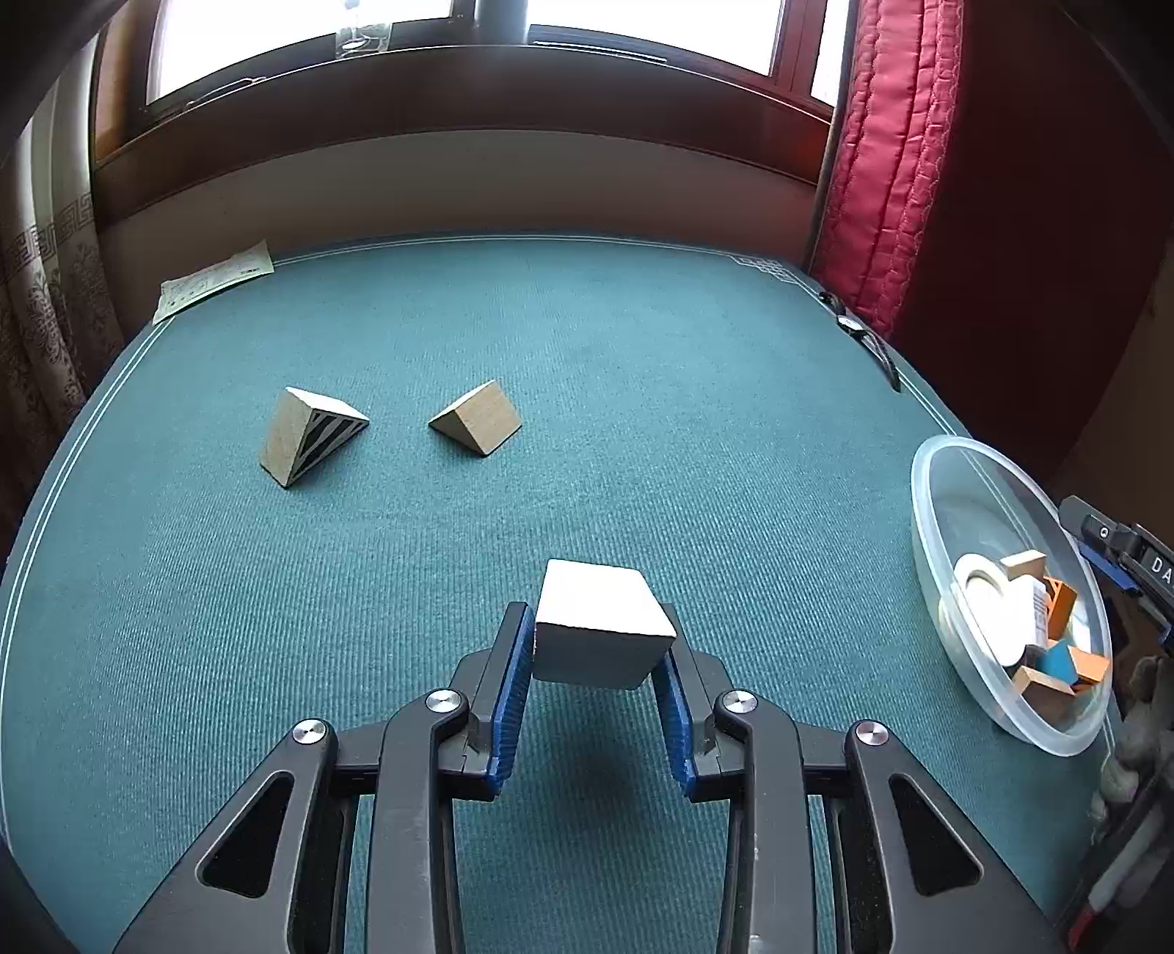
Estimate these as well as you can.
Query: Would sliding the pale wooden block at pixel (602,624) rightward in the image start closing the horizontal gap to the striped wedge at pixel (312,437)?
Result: no
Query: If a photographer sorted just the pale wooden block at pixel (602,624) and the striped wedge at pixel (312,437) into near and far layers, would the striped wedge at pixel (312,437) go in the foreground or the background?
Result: the background
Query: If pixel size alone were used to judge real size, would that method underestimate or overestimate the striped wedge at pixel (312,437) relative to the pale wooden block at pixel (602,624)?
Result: underestimate
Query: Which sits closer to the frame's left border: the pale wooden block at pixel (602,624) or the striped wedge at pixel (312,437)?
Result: the striped wedge
